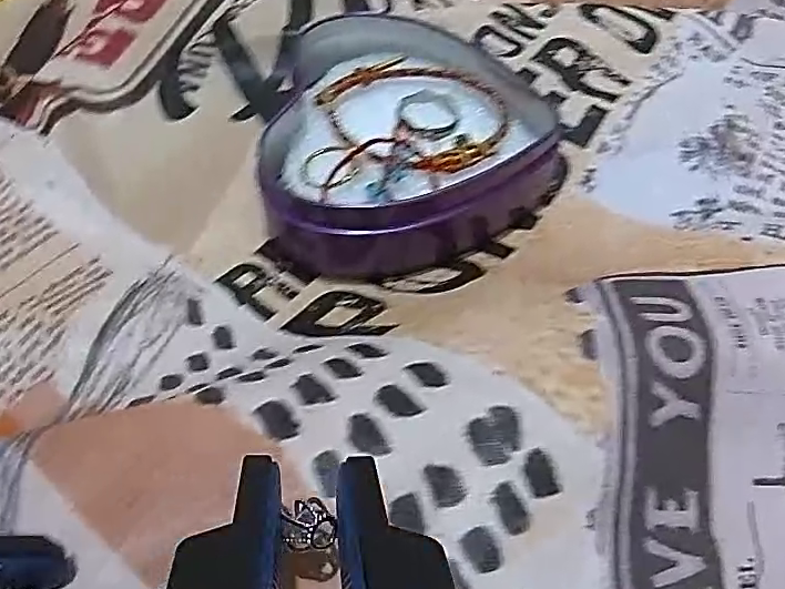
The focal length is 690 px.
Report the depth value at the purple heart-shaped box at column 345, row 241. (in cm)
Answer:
20.9
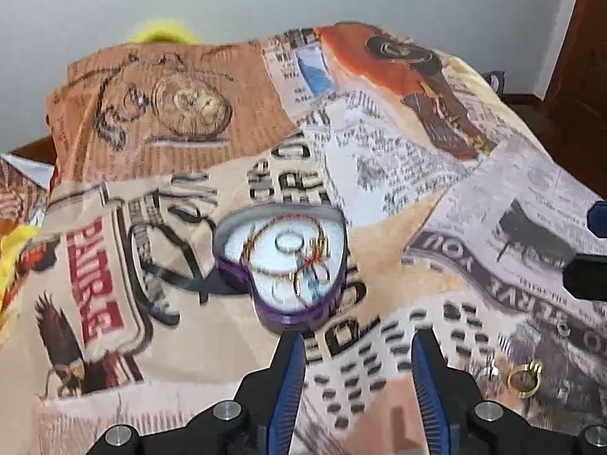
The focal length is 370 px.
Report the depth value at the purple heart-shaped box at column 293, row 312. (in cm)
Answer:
23.0
